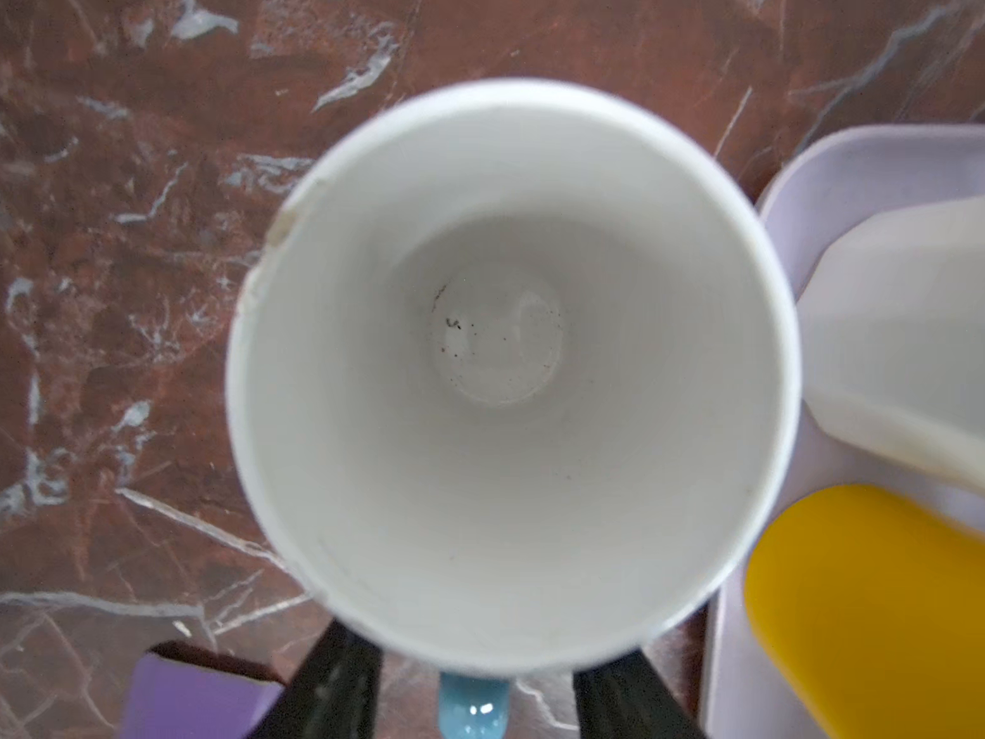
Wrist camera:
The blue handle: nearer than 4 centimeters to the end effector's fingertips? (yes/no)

Yes

